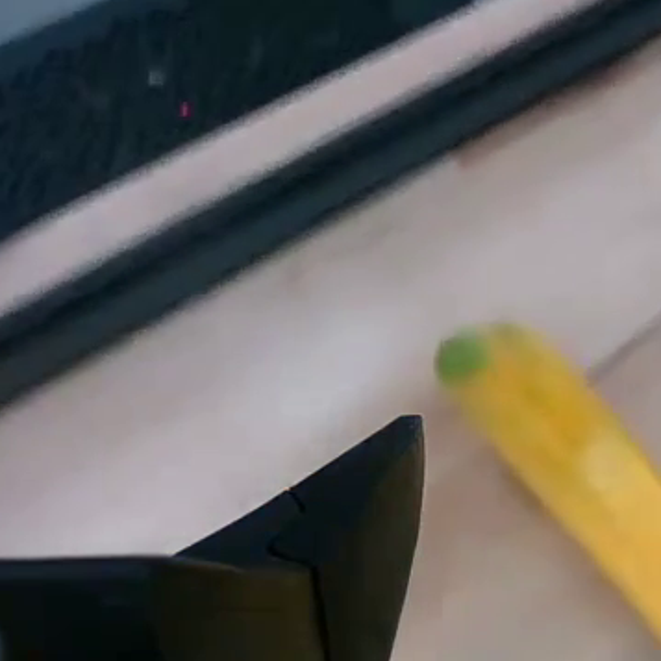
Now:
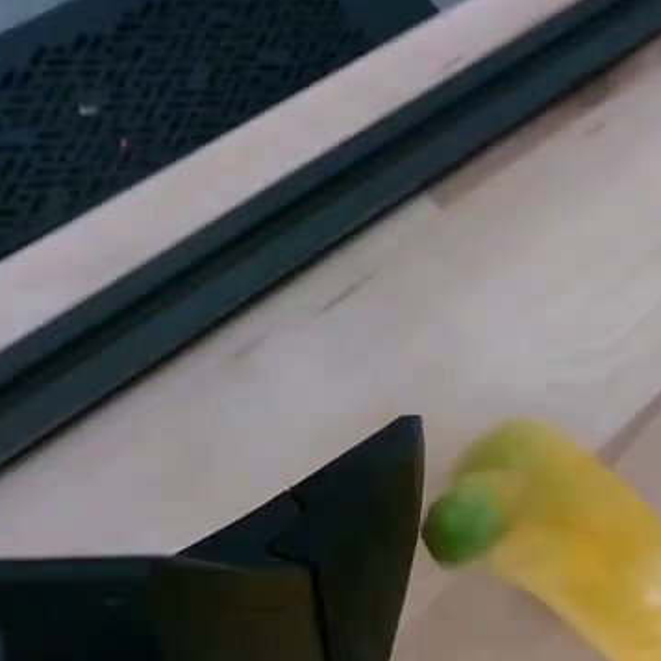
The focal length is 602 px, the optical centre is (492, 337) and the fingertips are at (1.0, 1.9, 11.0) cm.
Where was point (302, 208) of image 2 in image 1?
[336, 168]
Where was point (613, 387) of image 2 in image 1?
[597, 326]
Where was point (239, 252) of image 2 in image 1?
[279, 203]
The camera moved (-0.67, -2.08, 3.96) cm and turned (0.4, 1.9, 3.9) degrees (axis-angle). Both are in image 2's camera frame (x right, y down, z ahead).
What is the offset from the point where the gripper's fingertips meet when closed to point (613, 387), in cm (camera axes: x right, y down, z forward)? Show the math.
Same point in image 1: (597, 326)
Lens distortion: small
Corrected for the turn = (597, 326) rotated by (-0.4, -1.9, -3.9) degrees = (576, 324)
Shift in y = 324 - 387 = -63 px
Pixels from centre = 324 - 337 = -13 px
Depth = (focal length * move down - pixels from centre * move ahead) / shift = (602 * (-2.08) - (-13) * 3.96) / (-63) = (-1252.16 - (-51.48)) / (-63) = -1200.68 / (-63) = 19.1 cm
Right of the camera = (x - centre x) * depth / focal length = (613 - 492) * 19.1 / 602 = 3.8 cm
Down from the camera = (y - centre y) * depth / focal length = (387 - 337) * 19.1 / 602 = 1.6 cm
From the fingertips = (right, down, depth) - fingertips = (3.8, 1.6, 19.1) - (1.0, 1.9, 11.0) = (2.8, -0.3, 8.1) cm
Is that point where the fingertips would close? no
